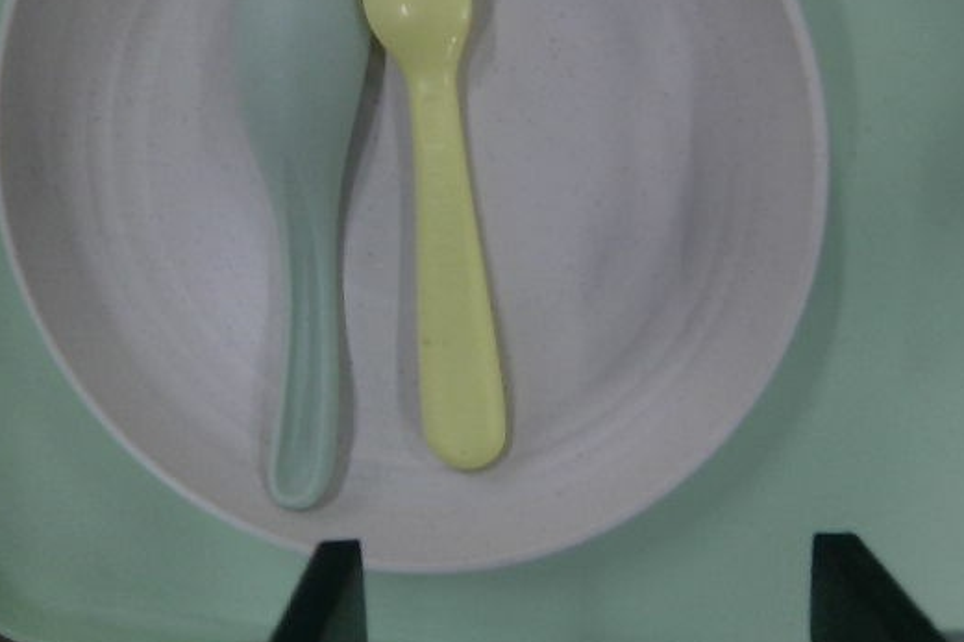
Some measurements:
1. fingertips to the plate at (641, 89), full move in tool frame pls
The move that takes the tool tip to the plate, in its own frame, is 1.7 centimetres to the right, 9.3 centimetres up and 5.9 centimetres forward.
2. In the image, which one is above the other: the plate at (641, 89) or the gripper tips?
The plate at (641, 89) appears above the gripper tips in the image.
